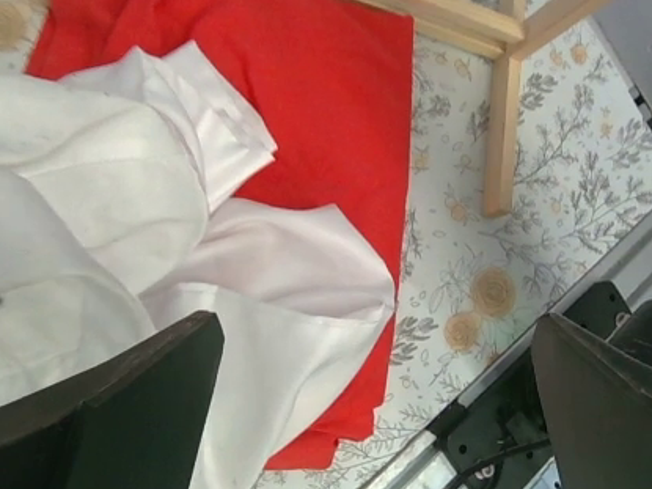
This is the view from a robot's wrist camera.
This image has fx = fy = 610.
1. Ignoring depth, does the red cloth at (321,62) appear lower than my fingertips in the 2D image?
no
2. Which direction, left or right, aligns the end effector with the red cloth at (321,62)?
left
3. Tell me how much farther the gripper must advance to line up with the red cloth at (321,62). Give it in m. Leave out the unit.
0.278
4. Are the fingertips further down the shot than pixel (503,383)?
no
